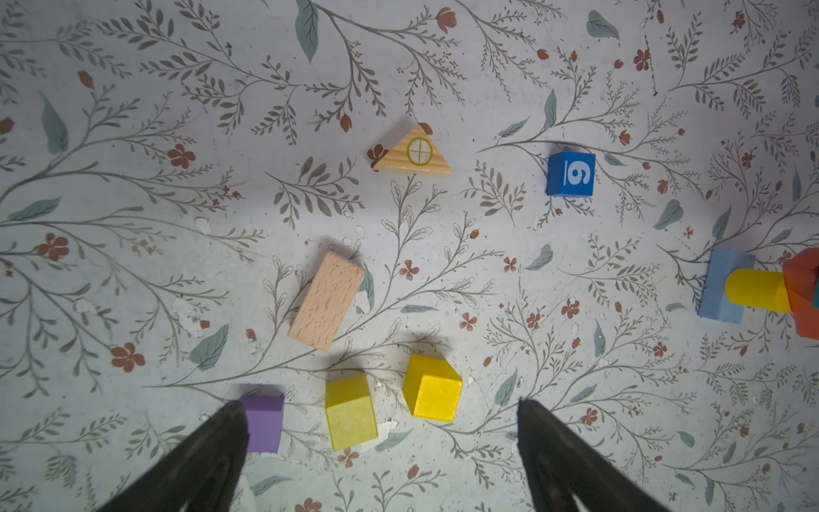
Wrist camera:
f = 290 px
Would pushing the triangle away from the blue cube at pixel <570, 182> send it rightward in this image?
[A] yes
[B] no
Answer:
[B] no
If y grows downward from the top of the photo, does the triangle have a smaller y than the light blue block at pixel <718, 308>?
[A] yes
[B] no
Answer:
[A] yes
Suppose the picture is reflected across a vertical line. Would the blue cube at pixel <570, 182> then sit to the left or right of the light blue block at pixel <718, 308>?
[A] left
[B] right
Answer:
[B] right
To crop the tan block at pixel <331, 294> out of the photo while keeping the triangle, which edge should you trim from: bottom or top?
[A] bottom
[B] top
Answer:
[A] bottom
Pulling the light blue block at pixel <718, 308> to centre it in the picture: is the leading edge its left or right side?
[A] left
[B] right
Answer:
[A] left
